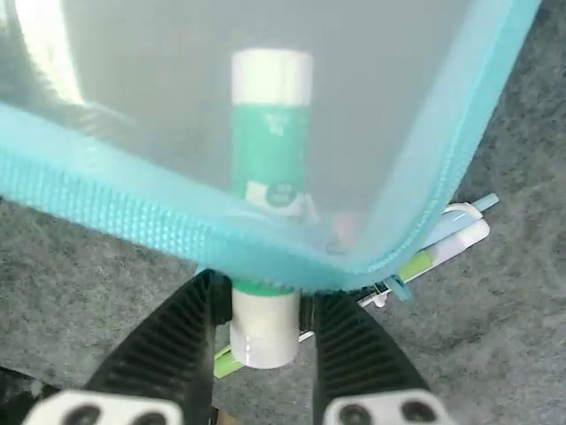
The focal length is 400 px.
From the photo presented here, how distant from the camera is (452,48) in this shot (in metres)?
0.157

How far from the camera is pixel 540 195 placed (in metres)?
0.198

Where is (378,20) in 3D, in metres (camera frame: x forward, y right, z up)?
(0.156, 0.034, 0.075)

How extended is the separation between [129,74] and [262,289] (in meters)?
0.106

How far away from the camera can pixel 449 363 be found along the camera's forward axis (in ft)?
0.799

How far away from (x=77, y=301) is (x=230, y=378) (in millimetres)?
103

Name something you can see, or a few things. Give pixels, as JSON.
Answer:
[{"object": "glue stick", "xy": [263, 331]}]

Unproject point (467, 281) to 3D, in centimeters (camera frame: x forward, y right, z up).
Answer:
(22.0, 9.7, -3.8)

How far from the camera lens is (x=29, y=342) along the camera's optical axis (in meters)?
0.244

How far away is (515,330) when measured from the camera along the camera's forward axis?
0.233 m

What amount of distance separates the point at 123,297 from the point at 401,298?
156mm

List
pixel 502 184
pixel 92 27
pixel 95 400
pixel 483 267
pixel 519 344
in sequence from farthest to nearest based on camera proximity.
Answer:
pixel 519 344, pixel 483 267, pixel 502 184, pixel 92 27, pixel 95 400

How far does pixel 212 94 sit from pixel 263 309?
9.2cm

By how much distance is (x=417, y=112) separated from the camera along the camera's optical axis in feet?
0.547

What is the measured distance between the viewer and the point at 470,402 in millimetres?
259

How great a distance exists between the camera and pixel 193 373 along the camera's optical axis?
84 millimetres

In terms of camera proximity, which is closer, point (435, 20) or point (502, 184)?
point (435, 20)

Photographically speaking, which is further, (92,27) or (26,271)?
(26,271)
